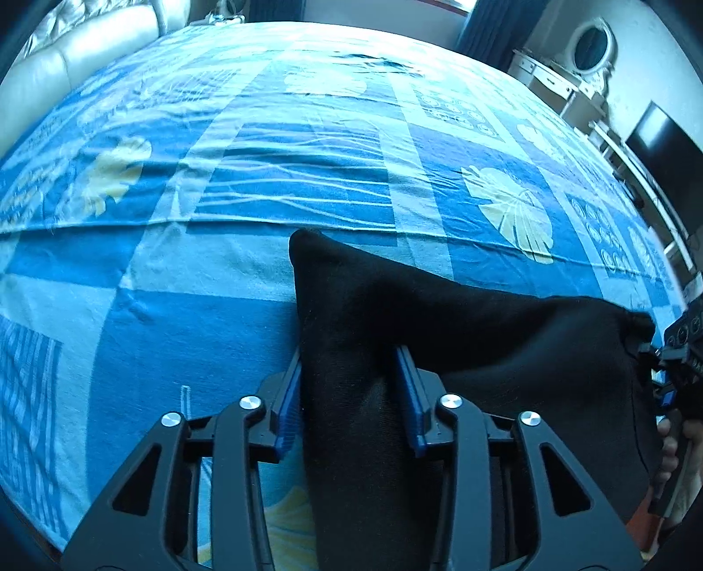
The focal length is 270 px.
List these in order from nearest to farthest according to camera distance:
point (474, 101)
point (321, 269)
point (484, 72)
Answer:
point (321, 269) < point (474, 101) < point (484, 72)

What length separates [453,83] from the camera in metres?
0.468

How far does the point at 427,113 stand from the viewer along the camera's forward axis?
0.314m

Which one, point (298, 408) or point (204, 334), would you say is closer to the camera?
point (298, 408)

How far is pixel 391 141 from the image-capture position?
0.249m

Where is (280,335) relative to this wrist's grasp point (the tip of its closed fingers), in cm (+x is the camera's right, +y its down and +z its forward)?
(-3.6, -0.9, 0.4)

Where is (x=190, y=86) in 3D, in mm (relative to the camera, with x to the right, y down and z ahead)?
(-253, -314, 285)

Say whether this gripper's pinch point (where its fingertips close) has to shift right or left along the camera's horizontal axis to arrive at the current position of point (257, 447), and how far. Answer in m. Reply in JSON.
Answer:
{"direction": "left", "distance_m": 0.026}

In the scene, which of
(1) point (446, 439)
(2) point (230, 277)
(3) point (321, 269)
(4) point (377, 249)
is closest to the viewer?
(1) point (446, 439)

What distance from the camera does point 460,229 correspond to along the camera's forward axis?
198 millimetres

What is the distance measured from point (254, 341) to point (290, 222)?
0.081 metres

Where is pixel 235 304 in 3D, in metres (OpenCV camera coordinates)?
(-0.063, 0.010, 0.139)

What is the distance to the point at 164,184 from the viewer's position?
17.5cm

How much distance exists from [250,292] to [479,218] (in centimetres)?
18.9

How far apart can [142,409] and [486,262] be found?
24.2 cm

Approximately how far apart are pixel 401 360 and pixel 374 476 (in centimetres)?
4.9

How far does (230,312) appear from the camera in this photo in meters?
0.136

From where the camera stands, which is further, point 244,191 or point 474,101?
point 474,101

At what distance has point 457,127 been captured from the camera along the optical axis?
12.28 inches

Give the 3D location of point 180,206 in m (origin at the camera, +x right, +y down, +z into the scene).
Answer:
(-0.126, -0.058, 0.166)

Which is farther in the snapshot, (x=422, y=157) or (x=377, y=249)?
(x=422, y=157)

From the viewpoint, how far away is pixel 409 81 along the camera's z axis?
0.393 m

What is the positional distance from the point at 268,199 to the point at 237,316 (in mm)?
89

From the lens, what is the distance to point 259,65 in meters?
0.348

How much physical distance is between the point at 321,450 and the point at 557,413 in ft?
0.444

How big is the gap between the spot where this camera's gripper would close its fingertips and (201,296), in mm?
89

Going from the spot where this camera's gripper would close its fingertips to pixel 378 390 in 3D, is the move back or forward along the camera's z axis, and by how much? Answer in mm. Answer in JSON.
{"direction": "back", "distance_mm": 25}
